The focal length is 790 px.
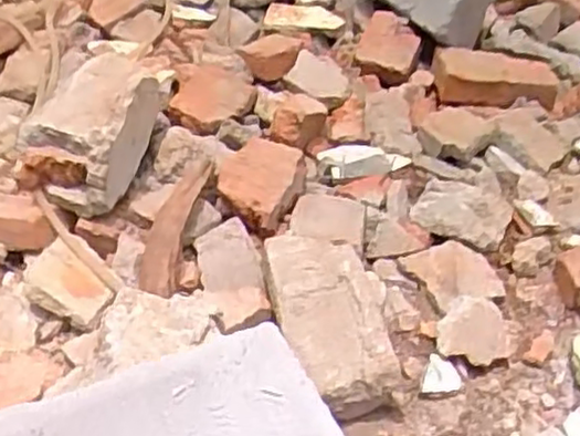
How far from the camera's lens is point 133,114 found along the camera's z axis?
2.851 feet

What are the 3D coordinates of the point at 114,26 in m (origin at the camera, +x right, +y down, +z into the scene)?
(-0.251, -0.274, 1.131)

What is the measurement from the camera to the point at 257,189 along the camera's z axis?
0.860 m

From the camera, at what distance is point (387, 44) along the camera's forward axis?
105.2cm

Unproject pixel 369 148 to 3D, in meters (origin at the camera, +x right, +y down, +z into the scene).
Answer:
(0.097, -0.084, 0.962)

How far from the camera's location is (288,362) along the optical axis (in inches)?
20.24

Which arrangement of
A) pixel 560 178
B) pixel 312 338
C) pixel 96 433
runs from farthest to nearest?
pixel 560 178 > pixel 312 338 > pixel 96 433

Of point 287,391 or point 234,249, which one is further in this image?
point 234,249

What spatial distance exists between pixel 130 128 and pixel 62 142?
0.078 meters

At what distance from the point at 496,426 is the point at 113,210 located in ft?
1.521

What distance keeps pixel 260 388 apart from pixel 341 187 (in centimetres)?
46.8

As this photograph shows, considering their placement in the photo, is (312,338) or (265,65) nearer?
(312,338)

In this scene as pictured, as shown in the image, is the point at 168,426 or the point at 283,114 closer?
the point at 168,426

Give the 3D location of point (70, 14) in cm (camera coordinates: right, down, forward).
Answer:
(-31.8, -29.3, 114.5)

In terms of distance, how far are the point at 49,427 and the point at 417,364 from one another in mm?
389

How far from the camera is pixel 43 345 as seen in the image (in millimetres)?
798

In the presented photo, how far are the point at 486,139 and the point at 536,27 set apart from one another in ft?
0.895

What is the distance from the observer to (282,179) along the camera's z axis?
2.862ft

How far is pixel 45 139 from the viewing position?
86.4 centimetres

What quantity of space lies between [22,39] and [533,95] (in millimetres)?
670

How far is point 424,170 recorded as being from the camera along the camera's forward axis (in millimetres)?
949

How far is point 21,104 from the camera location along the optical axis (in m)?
1.017

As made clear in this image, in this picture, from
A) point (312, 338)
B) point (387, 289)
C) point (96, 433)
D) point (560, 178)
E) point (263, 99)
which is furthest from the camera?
point (263, 99)
